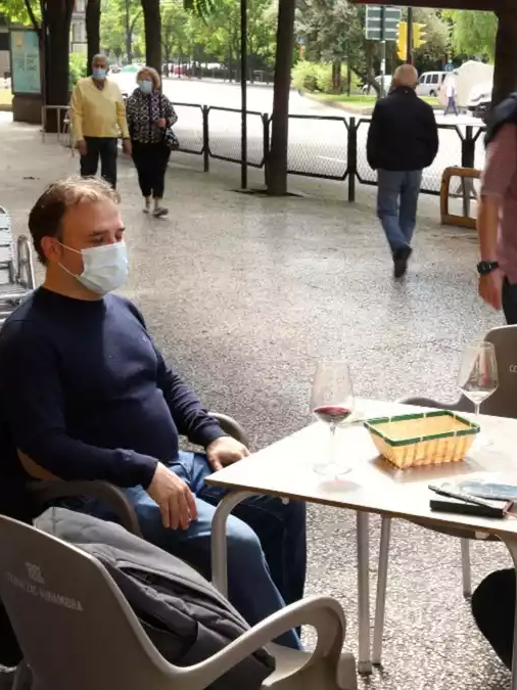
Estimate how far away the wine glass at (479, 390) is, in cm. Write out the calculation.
Opposite edges: (479, 342), (479, 446)
Physical size ~ 28.4 cm
Size in pixels = 446 - 342 = 104 px
Focal length ~ 1200 px
Depth = focal length * physical size / size in pixels = 1200 * 28.4 / 104 = 327.7 cm
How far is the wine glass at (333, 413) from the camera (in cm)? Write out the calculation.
Opposite edges: (331, 361), (331, 477)
Physical size ~ 28.9 cm
Size in pixels = 477 - 361 = 116 px
Depth = focal length * physical size / size in pixels = 1200 * 28.9 / 116 = 299.0 cm
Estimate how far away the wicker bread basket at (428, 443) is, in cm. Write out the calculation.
Opposite edges: (374, 444), (479, 430)
Physical size ~ 27.0 cm
Size in pixels = sqrt((479 - 374)**2 + (444 - 430)**2) = 106 px
Depth = focal length * physical size / size in pixels = 1200 * 27.0 / 106 = 305.7 cm
